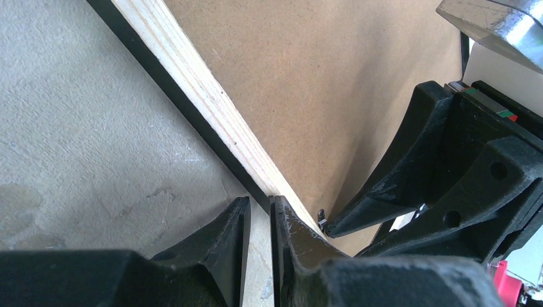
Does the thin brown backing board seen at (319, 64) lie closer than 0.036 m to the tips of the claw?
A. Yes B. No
B
